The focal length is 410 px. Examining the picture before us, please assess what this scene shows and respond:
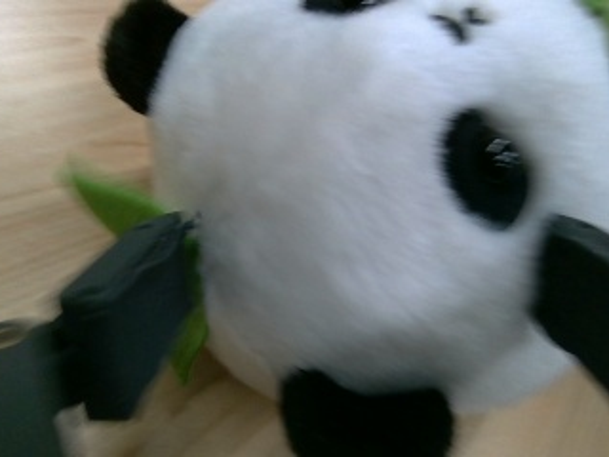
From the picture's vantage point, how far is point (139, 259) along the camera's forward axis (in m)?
0.07

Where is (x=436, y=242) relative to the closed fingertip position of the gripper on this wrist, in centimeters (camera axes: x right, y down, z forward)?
(1.4, 0.1, -2.9)

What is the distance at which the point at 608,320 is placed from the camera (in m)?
0.07

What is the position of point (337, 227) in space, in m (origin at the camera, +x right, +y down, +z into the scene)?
(0.007, 0.000, 0.081)

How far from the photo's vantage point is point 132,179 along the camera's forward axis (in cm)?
15.4

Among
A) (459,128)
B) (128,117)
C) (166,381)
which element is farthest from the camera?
(128,117)

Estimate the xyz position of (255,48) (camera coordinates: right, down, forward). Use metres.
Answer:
(-0.011, -0.041, 0.094)

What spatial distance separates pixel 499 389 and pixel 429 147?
54mm

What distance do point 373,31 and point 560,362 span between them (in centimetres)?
8.3

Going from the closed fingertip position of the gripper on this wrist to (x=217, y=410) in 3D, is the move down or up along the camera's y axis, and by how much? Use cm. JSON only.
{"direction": "down", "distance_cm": 5.1}

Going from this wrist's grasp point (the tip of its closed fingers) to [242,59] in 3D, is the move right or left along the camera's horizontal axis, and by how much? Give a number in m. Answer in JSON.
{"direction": "left", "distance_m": 0.027}

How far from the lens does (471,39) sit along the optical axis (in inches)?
3.29

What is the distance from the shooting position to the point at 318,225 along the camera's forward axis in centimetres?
8.2

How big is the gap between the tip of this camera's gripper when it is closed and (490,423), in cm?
10.1

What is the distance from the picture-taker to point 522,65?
0.259ft

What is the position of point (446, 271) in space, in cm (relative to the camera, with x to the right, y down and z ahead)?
(2.9, 0.9, 8.3)

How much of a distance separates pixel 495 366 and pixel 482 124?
49mm

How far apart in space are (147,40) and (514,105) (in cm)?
9.0

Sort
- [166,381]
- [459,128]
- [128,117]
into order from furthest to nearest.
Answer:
[128,117] > [166,381] > [459,128]

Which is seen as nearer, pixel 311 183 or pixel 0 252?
pixel 311 183

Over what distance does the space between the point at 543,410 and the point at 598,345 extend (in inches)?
4.85

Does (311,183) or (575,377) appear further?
(575,377)

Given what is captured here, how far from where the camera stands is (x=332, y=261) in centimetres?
8.1

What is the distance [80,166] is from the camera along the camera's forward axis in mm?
149

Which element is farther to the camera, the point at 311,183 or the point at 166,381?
the point at 166,381

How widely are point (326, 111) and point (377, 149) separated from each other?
1.3cm

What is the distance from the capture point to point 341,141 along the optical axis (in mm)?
81
